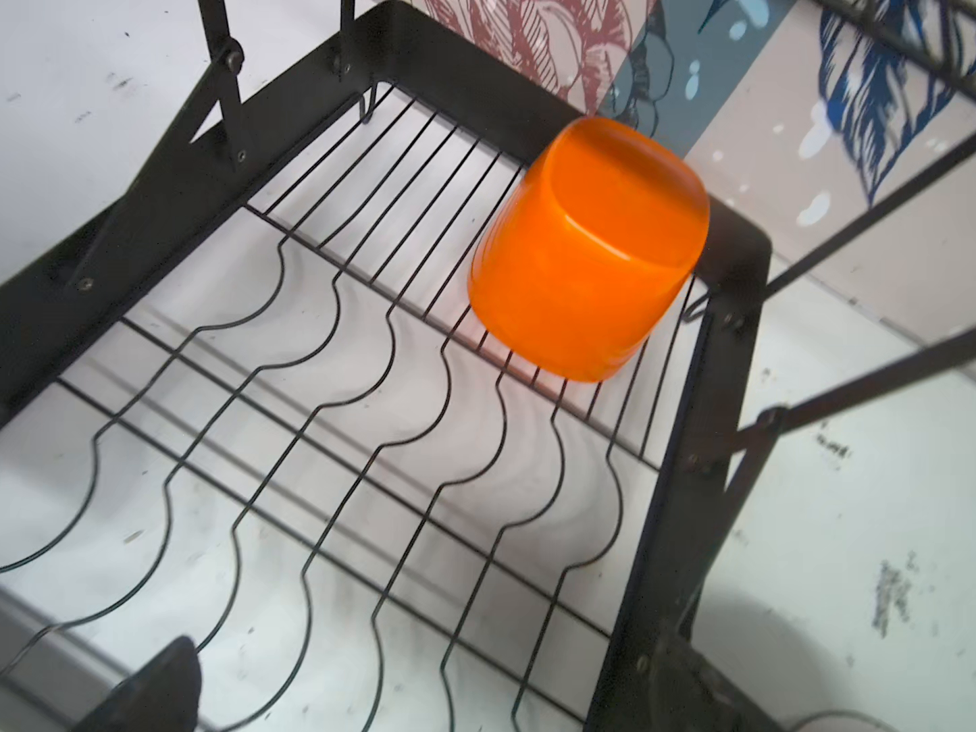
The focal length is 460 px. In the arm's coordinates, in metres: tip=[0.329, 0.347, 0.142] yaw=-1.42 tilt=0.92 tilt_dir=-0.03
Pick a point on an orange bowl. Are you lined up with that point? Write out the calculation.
Orange bowl: pixel (590, 244)
Where the gripper would land if lowered straight down: (361, 641)
Offset right in the picture ≈ 0.083 m
Offset up in the picture ≈ 0.148 m
Picture right, in the arm's axes = (cos(yaw), sin(yaw)) = (cos(-1.42), sin(-1.42)) = (0.150, -0.989)
Picture up, in the arm's axes = (-sin(yaw), cos(yaw)) = (0.989, 0.150)
Move = offset right × picture right + offset up × picture up = 0.083 × (0.150, -0.989) + 0.148 × (0.989, 0.150) = (0.159, -0.060) m
New position = tip + move = (0.329, 0.347) + (0.159, -0.060) = (0.488, 0.287) m
Length of the move = √(0.159² + (-0.060)²) = 0.170 m
Lined up (within 0.02 m)? 0.170 ≥ 0.02, so no
